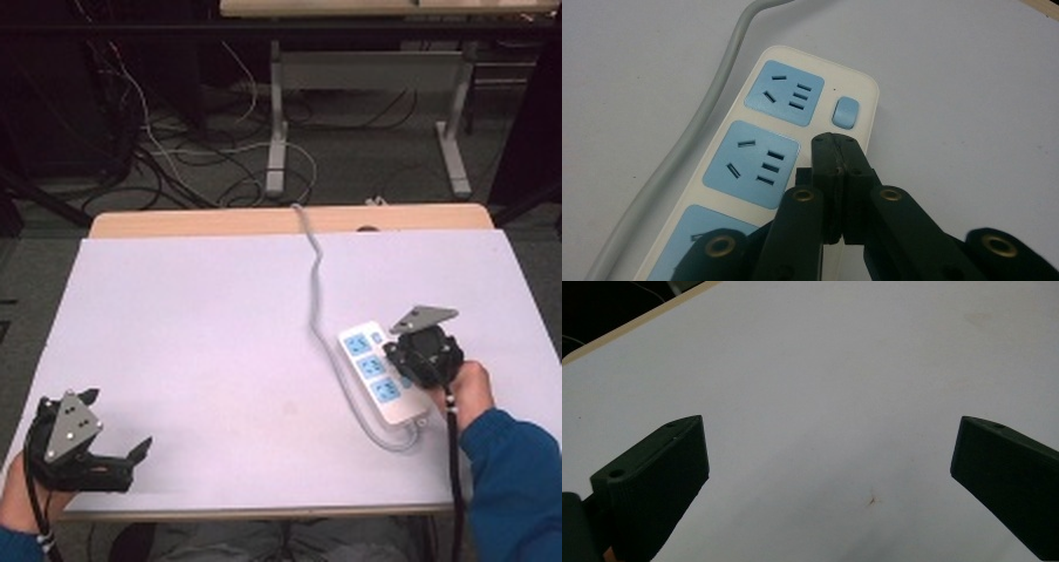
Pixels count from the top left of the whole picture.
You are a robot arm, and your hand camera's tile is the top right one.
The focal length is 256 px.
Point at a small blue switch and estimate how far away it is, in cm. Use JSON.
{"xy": [846, 111], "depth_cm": 13.1}
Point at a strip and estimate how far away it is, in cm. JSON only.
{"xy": [767, 145], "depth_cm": 11.7}
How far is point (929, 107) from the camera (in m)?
0.18
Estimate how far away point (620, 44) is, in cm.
16.6
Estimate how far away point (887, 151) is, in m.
0.16
